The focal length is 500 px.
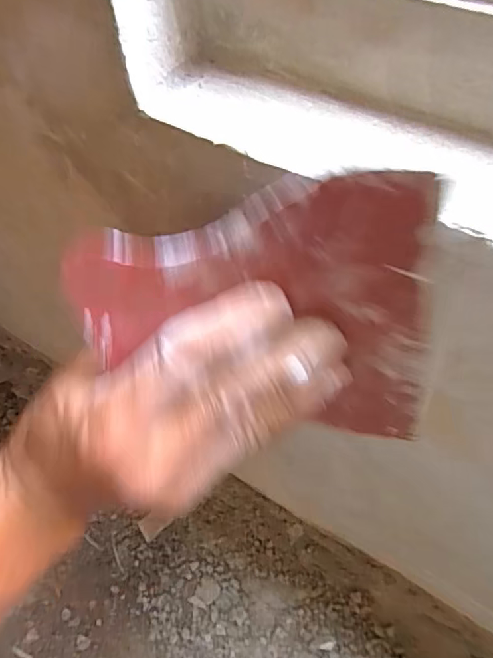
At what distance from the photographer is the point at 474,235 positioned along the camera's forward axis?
14.5 cm

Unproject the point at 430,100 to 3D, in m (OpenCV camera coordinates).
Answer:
(0.061, -0.076, 0.166)

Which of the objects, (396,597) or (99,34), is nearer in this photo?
(99,34)

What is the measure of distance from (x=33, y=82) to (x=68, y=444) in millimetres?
153

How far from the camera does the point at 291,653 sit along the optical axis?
0.599m

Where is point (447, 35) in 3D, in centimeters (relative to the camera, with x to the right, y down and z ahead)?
(5.9, -8.6, 14.6)

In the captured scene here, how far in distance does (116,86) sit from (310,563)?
0.584 meters

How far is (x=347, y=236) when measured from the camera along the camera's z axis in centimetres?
16.8

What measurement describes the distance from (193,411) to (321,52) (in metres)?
0.142

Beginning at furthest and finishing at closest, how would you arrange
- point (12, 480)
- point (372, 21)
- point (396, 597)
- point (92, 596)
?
point (92, 596) → point (396, 597) → point (12, 480) → point (372, 21)

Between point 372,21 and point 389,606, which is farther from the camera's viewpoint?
point 389,606

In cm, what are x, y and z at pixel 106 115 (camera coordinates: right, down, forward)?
(-5.6, -8.6, 20.0)

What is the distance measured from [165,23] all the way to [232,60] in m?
0.030

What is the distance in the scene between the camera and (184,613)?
63.3 cm

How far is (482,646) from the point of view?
549 millimetres

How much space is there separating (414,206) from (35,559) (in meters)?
0.239

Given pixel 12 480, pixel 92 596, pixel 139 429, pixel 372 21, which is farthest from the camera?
pixel 92 596

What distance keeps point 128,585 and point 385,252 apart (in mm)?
643

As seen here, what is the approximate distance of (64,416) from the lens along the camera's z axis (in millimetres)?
212

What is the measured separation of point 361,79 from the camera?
172mm

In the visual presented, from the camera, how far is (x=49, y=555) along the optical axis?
0.253m

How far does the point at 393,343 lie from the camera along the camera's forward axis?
0.669 ft

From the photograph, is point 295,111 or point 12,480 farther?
point 12,480
